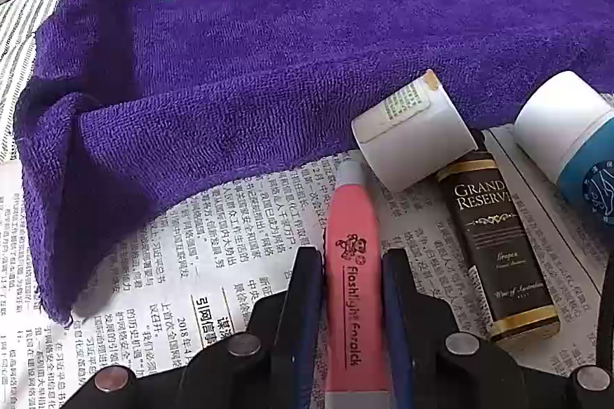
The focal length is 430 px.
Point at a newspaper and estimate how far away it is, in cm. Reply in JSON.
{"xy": [147, 297], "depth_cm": 11.8}
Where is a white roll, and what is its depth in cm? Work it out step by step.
Pixel: (413, 132)
Opposite edges: (366, 161), (455, 107)
Span in pixels = √((455 - 366)² + (161 - 107)²) = 104 px
True span ≈ 3.1 cm
Distance from the camera = focal length · true span / span in pixels = 430 · 3.1 / 104 = 12.8 cm
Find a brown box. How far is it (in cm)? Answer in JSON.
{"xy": [501, 248], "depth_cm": 12.4}
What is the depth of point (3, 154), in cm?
15.1
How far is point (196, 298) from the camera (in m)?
0.120
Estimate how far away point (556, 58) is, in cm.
15.3
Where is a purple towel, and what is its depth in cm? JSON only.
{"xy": [357, 3], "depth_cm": 21.5}
